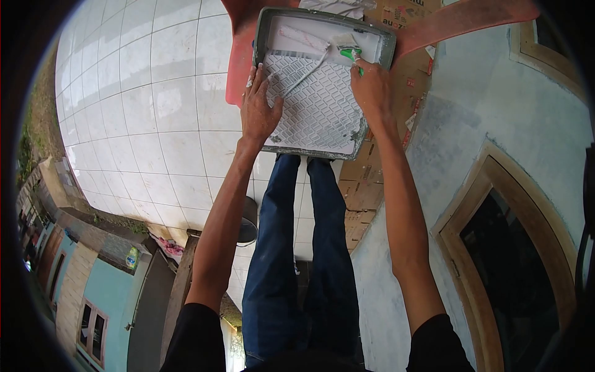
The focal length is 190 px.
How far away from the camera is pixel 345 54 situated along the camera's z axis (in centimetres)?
31.4

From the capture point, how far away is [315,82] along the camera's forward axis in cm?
38.8

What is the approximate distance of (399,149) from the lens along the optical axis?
0.914 ft

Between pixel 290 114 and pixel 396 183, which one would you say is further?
pixel 290 114

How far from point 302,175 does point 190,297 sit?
96.0 cm

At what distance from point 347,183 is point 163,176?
1.218 meters

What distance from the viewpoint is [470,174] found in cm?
52.1

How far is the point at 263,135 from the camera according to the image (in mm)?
338

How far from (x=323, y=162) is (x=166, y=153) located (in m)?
0.936

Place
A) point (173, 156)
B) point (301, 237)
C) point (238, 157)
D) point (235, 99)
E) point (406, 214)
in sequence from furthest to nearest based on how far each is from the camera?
point (301, 237)
point (173, 156)
point (235, 99)
point (238, 157)
point (406, 214)

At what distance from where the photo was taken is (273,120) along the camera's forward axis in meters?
0.340

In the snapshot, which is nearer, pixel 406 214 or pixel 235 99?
pixel 406 214

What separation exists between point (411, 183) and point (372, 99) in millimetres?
152

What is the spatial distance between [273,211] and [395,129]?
1.357 ft

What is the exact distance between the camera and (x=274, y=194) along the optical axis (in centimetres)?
61.0

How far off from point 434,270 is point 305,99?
0.823m

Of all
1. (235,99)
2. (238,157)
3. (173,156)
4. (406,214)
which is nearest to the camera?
(406,214)

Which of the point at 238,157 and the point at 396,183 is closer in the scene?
the point at 396,183

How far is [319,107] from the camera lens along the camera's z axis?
426mm

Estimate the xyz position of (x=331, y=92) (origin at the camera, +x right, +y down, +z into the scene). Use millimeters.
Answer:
(56, -230, 404)

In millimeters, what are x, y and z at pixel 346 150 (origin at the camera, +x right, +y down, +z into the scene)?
(106, -110, 511)

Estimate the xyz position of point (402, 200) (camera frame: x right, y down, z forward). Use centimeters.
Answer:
(15.1, 1.7, 27.9)

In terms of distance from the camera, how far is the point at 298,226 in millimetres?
1374
